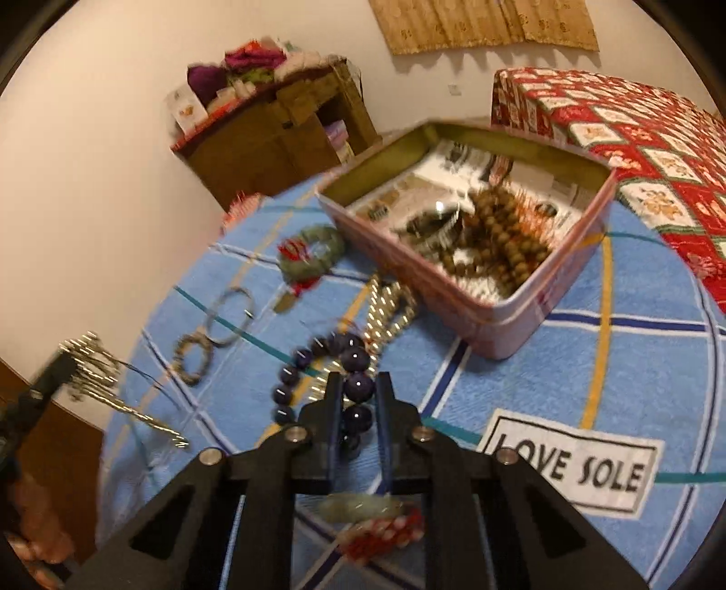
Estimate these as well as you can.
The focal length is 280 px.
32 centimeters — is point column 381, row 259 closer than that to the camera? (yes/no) yes
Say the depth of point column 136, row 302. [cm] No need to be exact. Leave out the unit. 90
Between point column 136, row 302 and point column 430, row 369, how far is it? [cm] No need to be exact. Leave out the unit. 121
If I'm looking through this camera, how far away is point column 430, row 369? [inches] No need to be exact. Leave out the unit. 6
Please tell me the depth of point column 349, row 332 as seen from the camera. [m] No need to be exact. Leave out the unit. 0.17
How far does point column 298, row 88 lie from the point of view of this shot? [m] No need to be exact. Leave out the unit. 0.89
